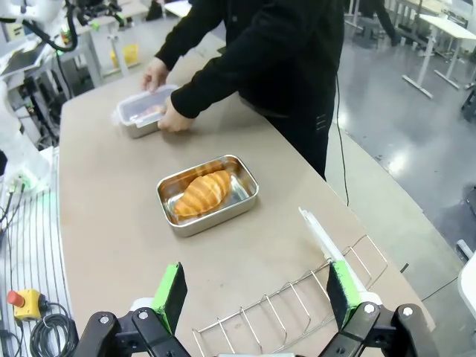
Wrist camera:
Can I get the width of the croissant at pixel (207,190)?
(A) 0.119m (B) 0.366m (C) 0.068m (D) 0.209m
(C)

